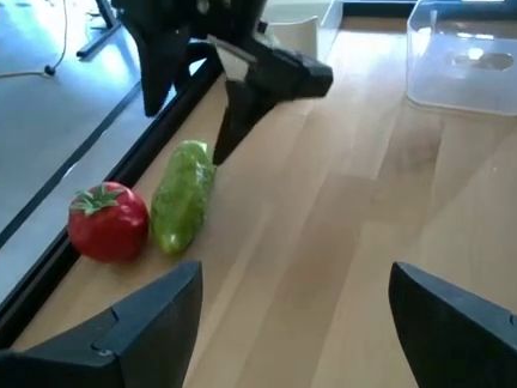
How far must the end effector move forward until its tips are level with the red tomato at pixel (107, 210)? 20.0 cm.
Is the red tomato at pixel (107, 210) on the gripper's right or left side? Left.
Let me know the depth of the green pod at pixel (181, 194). 33.6 cm.
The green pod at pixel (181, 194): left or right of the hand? Left.
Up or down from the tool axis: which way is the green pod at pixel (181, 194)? Down.
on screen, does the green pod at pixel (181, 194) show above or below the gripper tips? Above.
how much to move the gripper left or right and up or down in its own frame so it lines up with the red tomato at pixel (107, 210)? Left: 13.4 cm; down: 4.9 cm.
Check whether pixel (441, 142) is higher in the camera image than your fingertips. Yes.
